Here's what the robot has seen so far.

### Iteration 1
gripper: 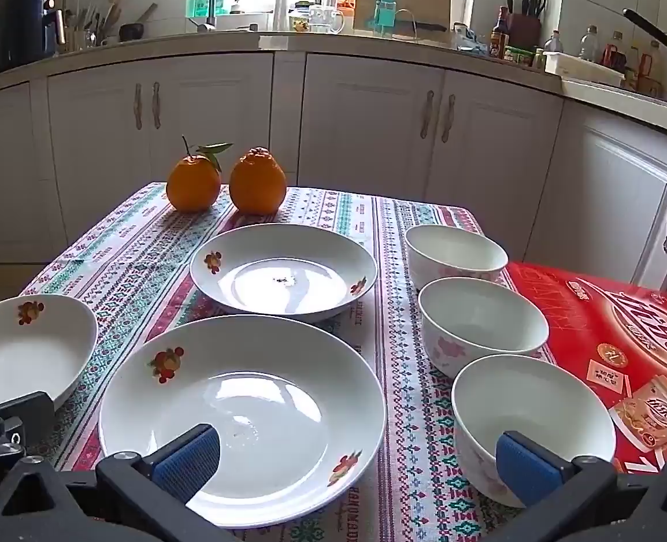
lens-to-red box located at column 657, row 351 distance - 0.40 m.
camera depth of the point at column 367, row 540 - 0.20 m.

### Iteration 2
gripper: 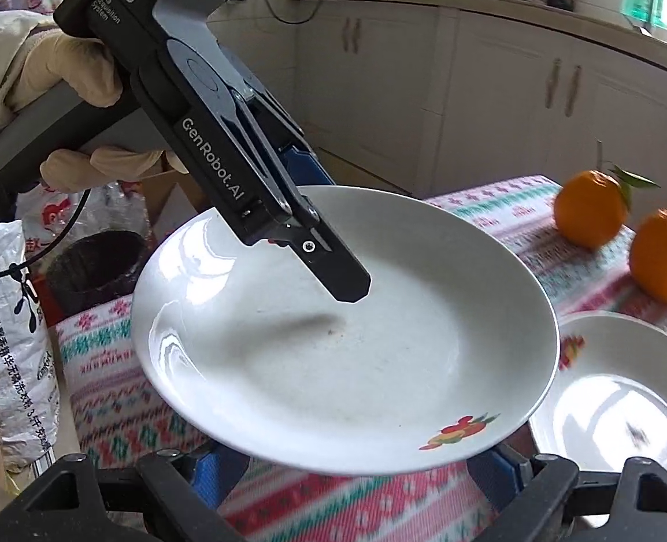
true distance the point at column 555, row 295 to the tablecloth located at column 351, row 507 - 0.25 m.
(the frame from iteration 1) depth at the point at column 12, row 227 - 1.28 m.
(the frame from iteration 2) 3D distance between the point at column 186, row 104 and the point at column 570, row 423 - 0.26 m.
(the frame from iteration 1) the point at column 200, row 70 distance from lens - 1.08 m.
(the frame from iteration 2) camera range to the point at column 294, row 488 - 0.19 m.
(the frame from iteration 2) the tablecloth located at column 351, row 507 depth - 0.18 m.
